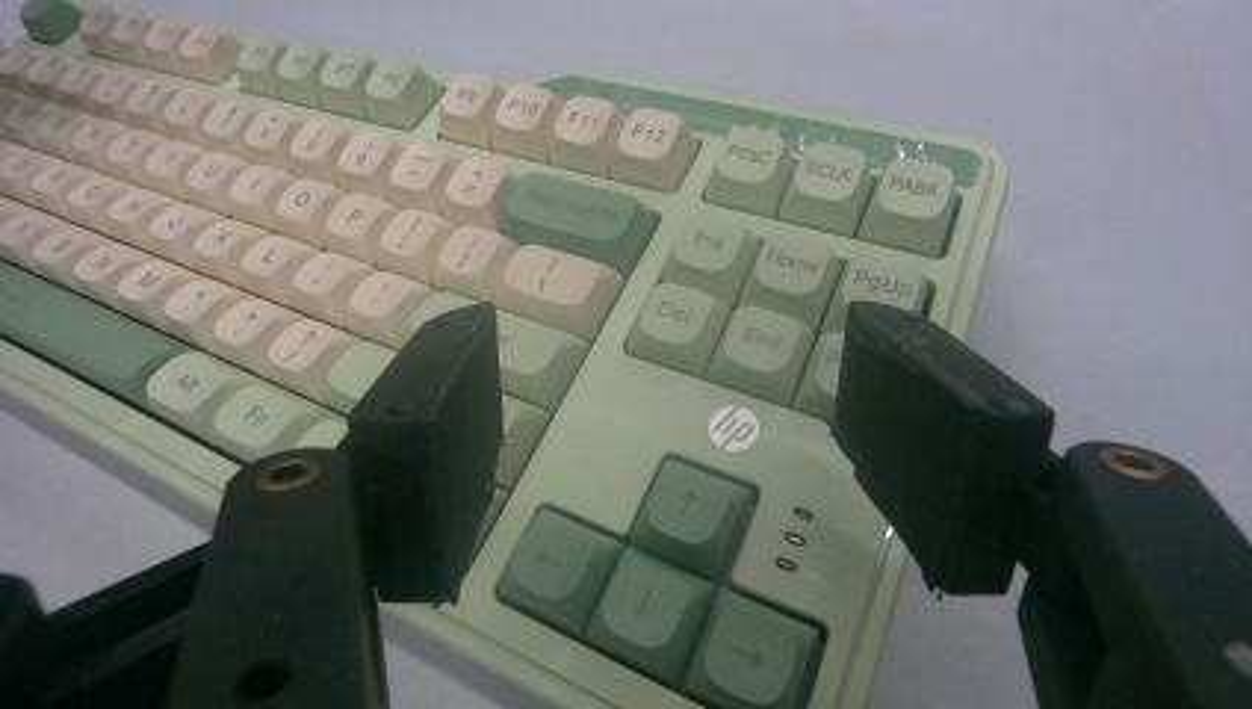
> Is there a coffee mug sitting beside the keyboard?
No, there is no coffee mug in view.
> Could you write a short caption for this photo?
A robot gripper reaches over a green and cream keyboard on a pale surface.
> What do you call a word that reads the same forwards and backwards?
A word that reads the same in both directions is called a palindrome.
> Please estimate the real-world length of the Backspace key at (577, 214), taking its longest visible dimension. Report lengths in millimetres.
37 millimeters
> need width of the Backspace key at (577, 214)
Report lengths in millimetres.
17 millimeters
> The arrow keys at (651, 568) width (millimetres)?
17 millimeters
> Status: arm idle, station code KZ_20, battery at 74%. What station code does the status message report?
The status message reports station code KZ_20.
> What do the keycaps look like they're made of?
The keycaps appear to be made of plastic.
